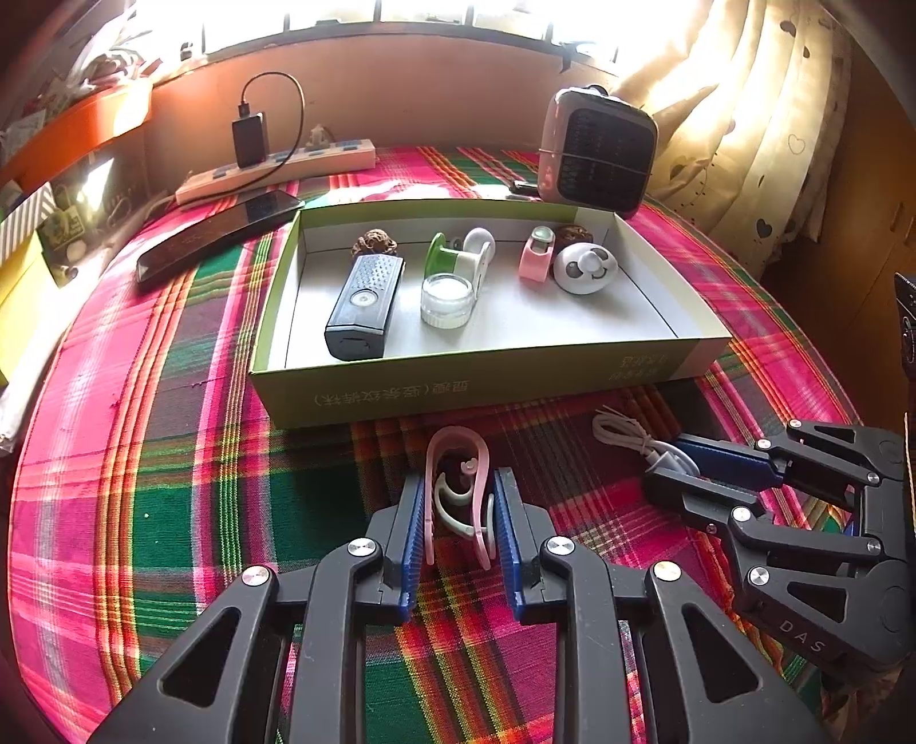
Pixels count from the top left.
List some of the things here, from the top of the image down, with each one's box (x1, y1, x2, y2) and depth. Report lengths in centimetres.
- portable heater: [538, 88, 657, 218], 25.5 cm
- black rectangular device: [232, 112, 270, 169], 28.8 cm
- white power strip: [176, 140, 376, 205], 32.8 cm
- black smartphone: [509, 180, 539, 198], 33.2 cm
- black smartphone: [136, 191, 302, 290], 23.9 cm
- green cardboard box: [250, 199, 730, 428], 18.4 cm
- white round gadget: [553, 243, 619, 295], 20.8 cm
- black rectangular device: [325, 254, 404, 361], 14.4 cm
- white round gadget: [420, 274, 475, 329], 17.0 cm
- pink tape dispenser: [424, 426, 496, 570], 11.9 cm

